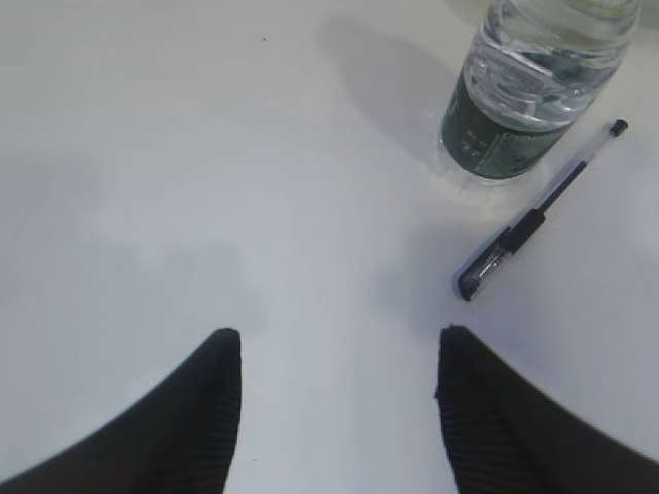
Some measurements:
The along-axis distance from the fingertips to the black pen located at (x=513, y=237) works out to 7 inches.
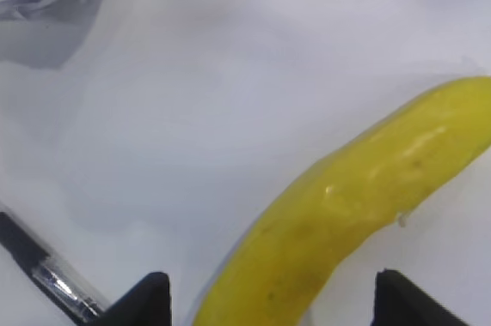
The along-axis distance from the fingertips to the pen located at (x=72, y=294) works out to 2 inches.
